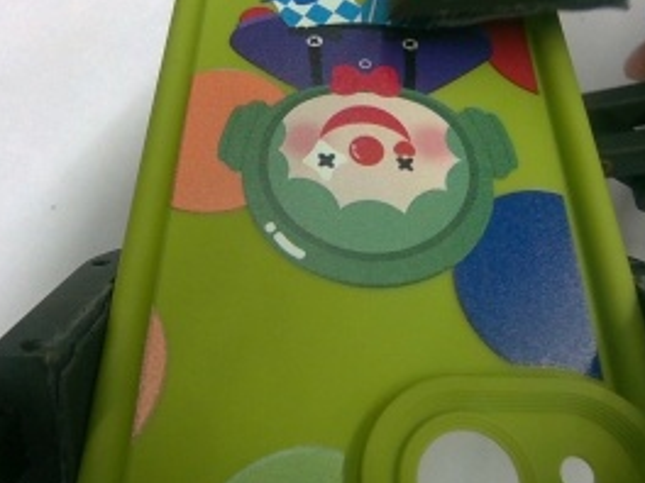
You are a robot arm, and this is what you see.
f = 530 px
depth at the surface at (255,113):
9.3 centimeters
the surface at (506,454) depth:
6.8 centimeters
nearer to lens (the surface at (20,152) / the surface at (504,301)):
the surface at (504,301)
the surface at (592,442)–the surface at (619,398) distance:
0.7 centimeters
